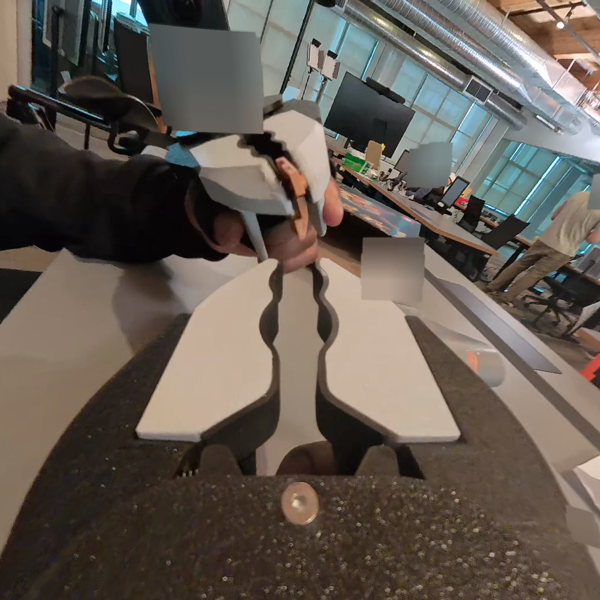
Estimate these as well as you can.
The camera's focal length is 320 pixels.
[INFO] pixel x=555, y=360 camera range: 21.6in
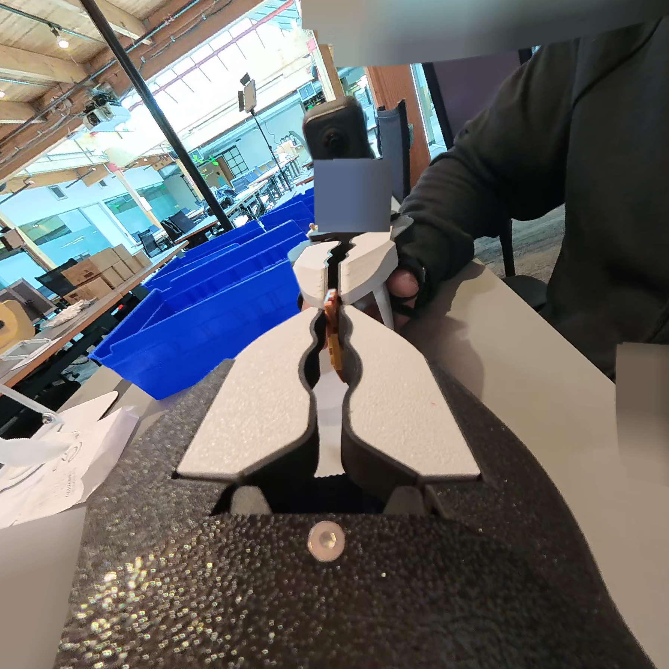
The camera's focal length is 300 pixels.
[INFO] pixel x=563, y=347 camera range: 8.8in
